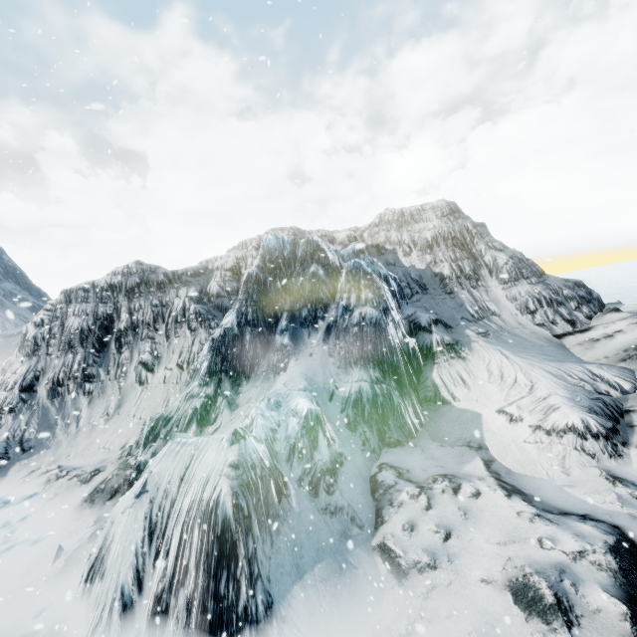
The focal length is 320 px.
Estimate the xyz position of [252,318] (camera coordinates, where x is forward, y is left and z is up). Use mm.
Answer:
(9078, 1887, 14)

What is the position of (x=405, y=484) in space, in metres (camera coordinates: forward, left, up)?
(4.91, -1.34, -2.55)

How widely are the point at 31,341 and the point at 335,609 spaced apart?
12296mm

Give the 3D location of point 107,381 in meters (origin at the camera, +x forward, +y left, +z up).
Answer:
(10.23, 6.76, -2.03)

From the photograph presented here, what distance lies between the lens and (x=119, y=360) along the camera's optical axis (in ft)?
34.9

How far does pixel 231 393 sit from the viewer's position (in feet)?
25.2

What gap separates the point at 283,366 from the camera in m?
7.91

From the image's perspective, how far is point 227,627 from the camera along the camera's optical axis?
3.44 metres

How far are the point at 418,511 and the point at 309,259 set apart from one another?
8.05m

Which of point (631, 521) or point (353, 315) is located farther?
point (353, 315)

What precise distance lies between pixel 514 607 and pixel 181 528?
388cm

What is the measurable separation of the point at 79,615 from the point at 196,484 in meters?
2.18

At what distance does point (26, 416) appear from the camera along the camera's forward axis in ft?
30.2

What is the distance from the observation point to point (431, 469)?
536 centimetres

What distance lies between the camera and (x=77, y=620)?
4.13m

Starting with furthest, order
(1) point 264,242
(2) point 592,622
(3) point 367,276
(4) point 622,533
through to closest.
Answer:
(1) point 264,242 > (3) point 367,276 > (4) point 622,533 > (2) point 592,622

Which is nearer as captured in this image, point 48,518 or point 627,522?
point 627,522

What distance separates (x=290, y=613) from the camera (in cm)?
361

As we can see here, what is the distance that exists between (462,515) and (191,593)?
3.52 meters

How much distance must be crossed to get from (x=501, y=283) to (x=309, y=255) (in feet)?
20.9

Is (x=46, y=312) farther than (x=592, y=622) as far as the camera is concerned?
Yes

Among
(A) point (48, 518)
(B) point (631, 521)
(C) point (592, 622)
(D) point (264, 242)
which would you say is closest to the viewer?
(C) point (592, 622)

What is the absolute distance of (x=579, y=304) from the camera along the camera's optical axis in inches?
388
